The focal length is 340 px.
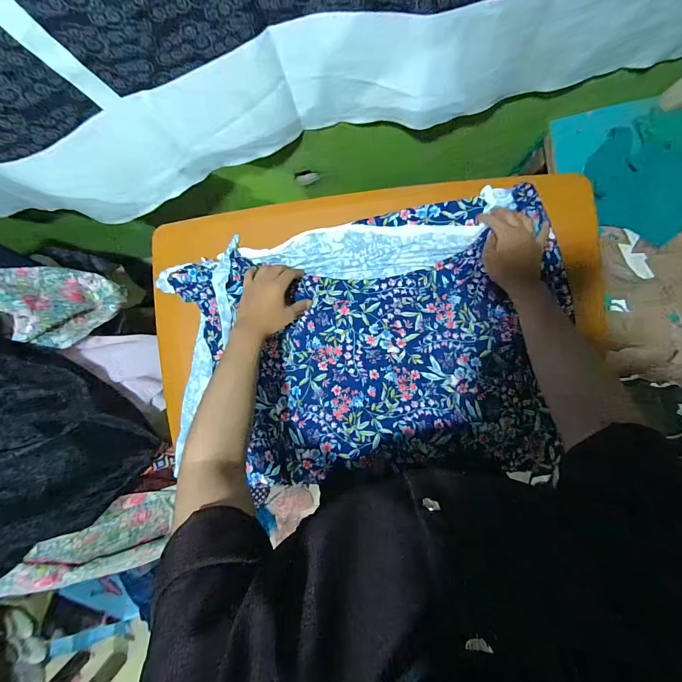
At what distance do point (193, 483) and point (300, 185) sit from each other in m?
0.762

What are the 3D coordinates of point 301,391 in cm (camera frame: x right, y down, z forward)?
(-6.8, 8.7, 57.9)

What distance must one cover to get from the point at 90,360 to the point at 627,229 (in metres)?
1.028

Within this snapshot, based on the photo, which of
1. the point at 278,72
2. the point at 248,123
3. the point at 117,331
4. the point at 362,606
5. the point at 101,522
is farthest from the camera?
the point at 117,331

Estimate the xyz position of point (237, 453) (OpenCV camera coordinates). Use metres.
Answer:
(-0.113, 0.124, 0.372)

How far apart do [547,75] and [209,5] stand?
0.553 m

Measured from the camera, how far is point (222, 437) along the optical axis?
0.373 metres

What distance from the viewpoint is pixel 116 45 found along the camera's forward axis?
378mm

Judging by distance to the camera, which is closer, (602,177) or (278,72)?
(278,72)

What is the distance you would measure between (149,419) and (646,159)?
1.064 metres

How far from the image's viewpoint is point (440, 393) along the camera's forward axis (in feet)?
1.837

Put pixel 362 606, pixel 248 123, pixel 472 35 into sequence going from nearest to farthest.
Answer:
1. pixel 362 606
2. pixel 472 35
3. pixel 248 123

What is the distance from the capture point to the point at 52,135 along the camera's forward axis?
45.0 centimetres

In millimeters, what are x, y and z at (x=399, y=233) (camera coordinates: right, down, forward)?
(97, -178, 559)

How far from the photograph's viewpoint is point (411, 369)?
566 millimetres

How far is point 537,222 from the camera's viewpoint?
532 mm

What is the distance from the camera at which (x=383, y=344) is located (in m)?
0.566

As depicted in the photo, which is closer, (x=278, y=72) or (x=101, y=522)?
(x=278, y=72)

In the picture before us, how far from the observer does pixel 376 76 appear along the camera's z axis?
1.717 ft

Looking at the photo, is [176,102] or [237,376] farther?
[176,102]

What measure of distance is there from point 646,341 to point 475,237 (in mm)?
401

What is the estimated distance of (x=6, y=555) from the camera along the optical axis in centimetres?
57.0

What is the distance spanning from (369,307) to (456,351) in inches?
6.26
